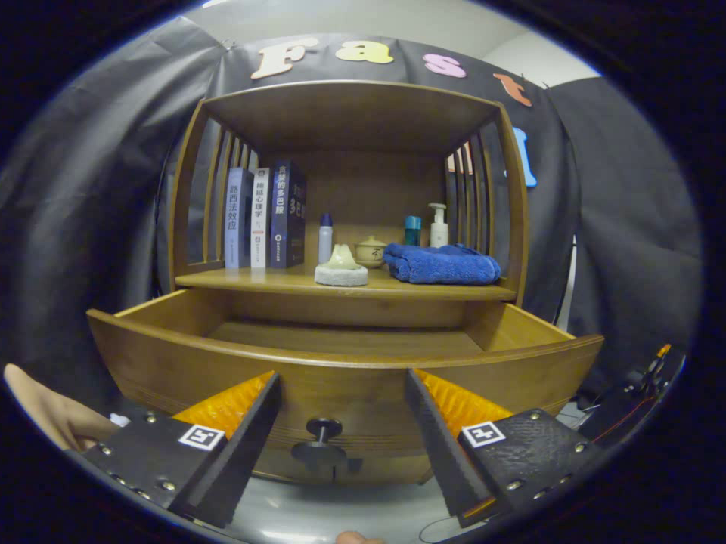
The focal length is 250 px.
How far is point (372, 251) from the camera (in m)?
0.553
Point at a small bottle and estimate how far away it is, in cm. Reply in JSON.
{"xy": [325, 238], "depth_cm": 56.8}
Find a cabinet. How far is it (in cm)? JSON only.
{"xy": [349, 121], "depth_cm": 43.3}
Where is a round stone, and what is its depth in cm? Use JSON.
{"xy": [341, 273], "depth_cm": 33.1}
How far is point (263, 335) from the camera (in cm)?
40.9
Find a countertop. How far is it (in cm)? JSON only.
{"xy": [250, 281], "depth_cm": 34.1}
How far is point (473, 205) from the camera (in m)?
0.472
